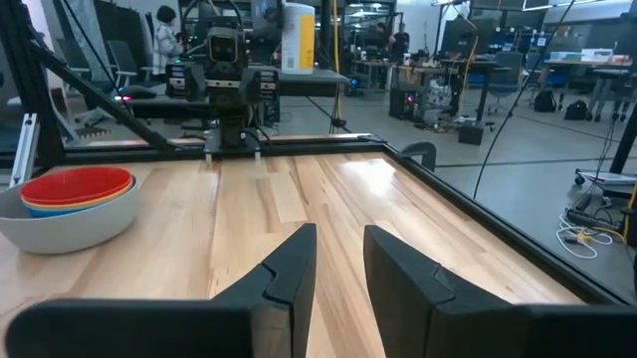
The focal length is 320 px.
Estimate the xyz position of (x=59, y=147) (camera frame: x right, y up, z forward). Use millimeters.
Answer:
(-522, 67, 647)

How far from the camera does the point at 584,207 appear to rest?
2.179 meters

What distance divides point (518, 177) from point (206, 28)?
294.5cm

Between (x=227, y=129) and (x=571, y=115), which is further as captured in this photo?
(x=571, y=115)

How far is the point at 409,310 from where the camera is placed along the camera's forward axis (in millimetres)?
68

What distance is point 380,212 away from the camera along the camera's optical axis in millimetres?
517

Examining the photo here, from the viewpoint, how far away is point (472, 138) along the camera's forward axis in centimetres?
367.8

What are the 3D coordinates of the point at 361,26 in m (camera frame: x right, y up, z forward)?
(0.616, 2.089, 4.339)

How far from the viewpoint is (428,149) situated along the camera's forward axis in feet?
2.438

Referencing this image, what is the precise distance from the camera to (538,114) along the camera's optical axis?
5054mm

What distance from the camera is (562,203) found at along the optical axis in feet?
7.635

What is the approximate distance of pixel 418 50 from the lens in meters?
4.289

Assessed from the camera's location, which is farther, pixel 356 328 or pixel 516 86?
pixel 516 86

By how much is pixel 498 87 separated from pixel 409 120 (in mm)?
1166

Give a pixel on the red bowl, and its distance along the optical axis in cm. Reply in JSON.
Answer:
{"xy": [77, 186], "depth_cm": 44.3}

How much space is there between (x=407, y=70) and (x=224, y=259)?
14.164ft

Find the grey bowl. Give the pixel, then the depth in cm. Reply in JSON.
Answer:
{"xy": [69, 221], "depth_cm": 36.4}

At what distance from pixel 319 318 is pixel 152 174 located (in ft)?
1.542

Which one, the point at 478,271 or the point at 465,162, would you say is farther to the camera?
the point at 465,162
